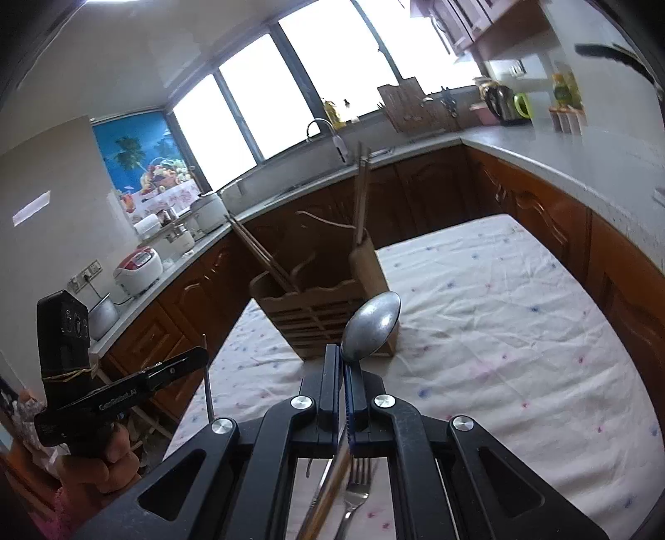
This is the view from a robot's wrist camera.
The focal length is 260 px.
Lengthwise, the metal spoon at x=372, y=326 comes in at around 35 mm.
The metal spoon at x=372, y=326 has a width of 18 mm.
From the lens, the fork at x=353, y=494 is about 159 mm away.
In this photo, of the metal spoon at x=372, y=326 and the caddy at x=316, y=308, the one closer to the camera is the metal spoon.
